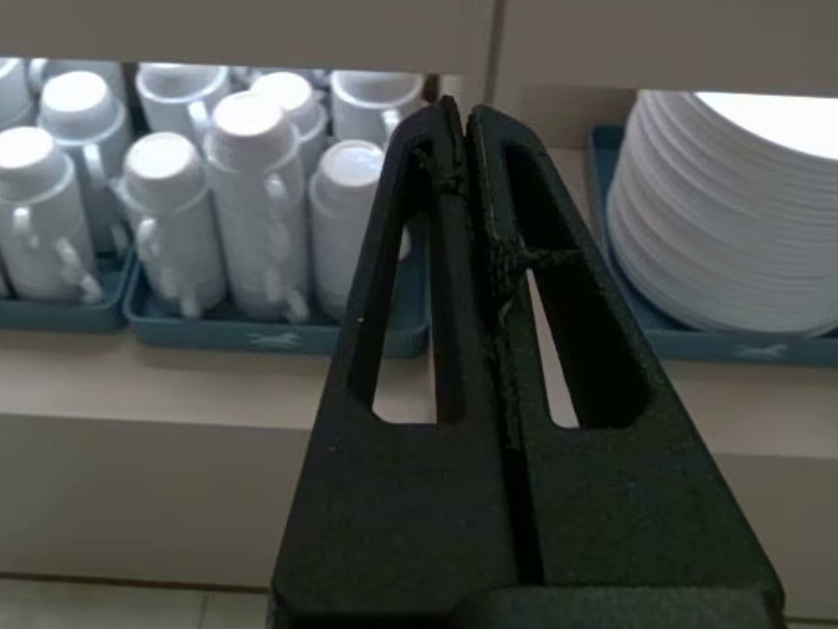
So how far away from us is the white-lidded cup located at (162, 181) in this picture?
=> 76.2 cm
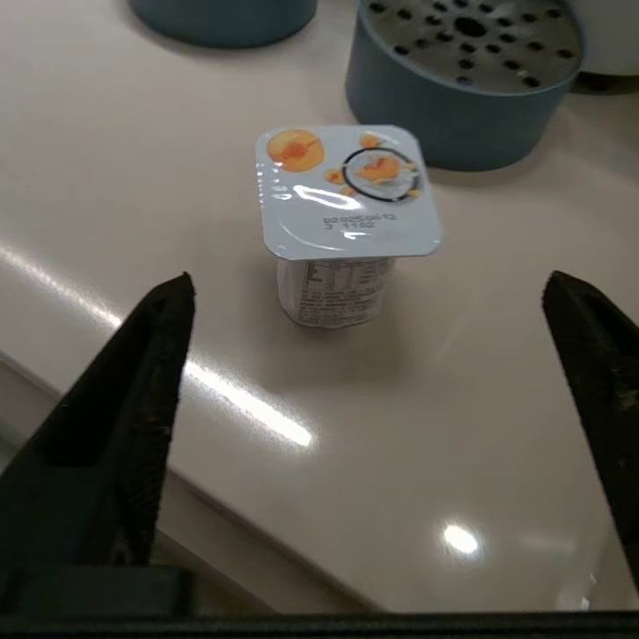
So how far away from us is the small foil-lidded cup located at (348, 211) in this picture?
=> 21.6 cm
